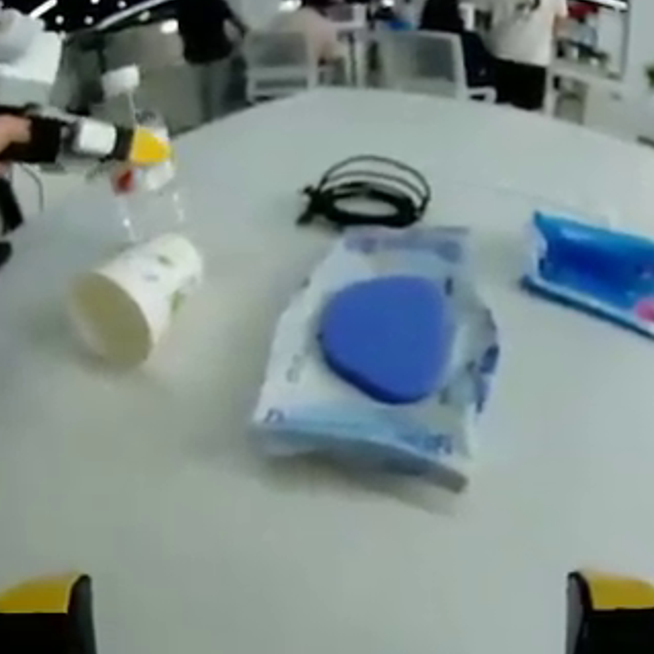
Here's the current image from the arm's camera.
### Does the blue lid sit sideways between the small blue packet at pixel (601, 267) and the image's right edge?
no

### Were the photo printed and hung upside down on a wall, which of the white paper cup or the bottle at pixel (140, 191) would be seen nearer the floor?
the bottle

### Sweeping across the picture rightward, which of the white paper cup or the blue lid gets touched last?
the blue lid

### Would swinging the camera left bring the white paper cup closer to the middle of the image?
yes

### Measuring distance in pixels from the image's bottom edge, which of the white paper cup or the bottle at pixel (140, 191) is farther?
the bottle

